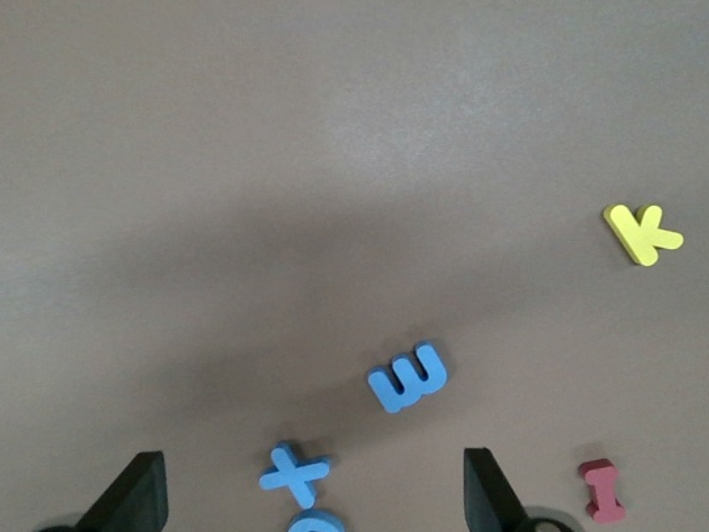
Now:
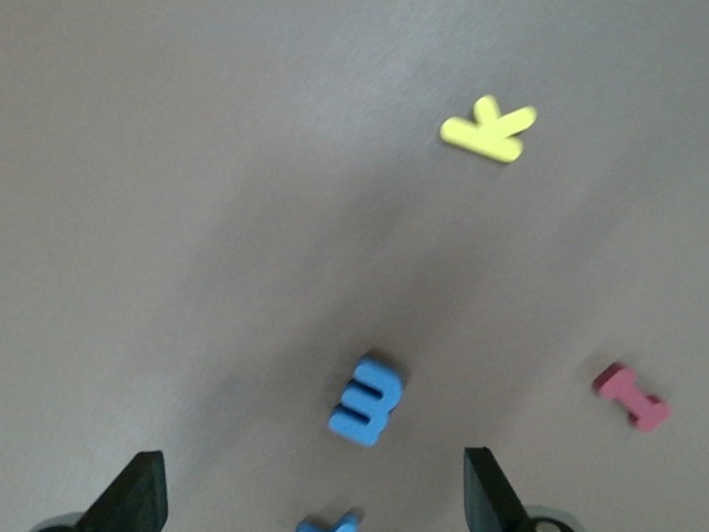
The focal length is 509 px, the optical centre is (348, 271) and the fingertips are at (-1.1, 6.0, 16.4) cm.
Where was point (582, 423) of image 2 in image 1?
[553, 490]
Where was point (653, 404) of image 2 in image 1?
[616, 505]
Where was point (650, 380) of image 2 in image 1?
[624, 486]
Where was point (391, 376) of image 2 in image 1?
[441, 366]
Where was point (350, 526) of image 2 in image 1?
[325, 466]
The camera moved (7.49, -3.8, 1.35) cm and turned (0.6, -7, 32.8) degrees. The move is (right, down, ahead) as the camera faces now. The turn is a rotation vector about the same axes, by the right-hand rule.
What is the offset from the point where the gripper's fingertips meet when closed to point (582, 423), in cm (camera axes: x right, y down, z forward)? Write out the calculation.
Match in image 1: (553, 490)
Lens distortion: small
With the camera's turn undone = (553, 490) rotated by (-0.6, 7, -32.8) degrees = (724, 337)
Disparity in x = 724 − 582 = 142 px
Pixels from centre = 724 − 348 = 376 px
Depth = (focal length × move right − pixels from centre × move ahead) ÷ disparity = (509 × 7.49 − 376 × 1.35) ÷ 142 = (3812.41 − 507.6) ÷ 142 = 3304.81 ÷ 142 = 23.3 cm
Right of the camera ≈ 10.8 cm
Down from the camera ≈ 7.0 cm
From the fingertips = (right, down, depth) − fingertips = (10.8, 7.0, 23.3) − (-1.1, 6.0, 16.4) = (11.9, 1.0, 6.9) cm
Between the fingers? no
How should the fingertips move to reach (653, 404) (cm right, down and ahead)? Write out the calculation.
Match in image 1: (616, 505)
Lens distortion: small
With the camera's turn undone = (616, 505) rotated by (-0.6, 7, -32.8) degrees = (797, 314)
Disparity in x = 797 − 653 = 144 px
Pixels from centre = 797 − 348 = 449 px
Depth = (focal length × move right − pixels from centre × move ahead) ÷ disparity = (509 × 7.49 − 449 × 1.35) ÷ 144 = (3812.41 − 606.15) ÷ 144 = 3206.26 ÷ 144 = 22.3 cm
Right of the camera = (x − centre x) × depth ÷ focal length = (653 − 348) × 22.3 ÷ 509 = 13.4 cm
Down from the camera = (y − centre y) × depth ÷ focal length = (404 − 271) × 22.3 ÷ 509 = 5.8 cm
From the fingertips = (right, down, depth) − fingertips = (13.4, 5.8, 22.3) − (-1.1, 6.0, 16.4) = (14.5, -0.2, 5.9) cm
Between the fingers? no
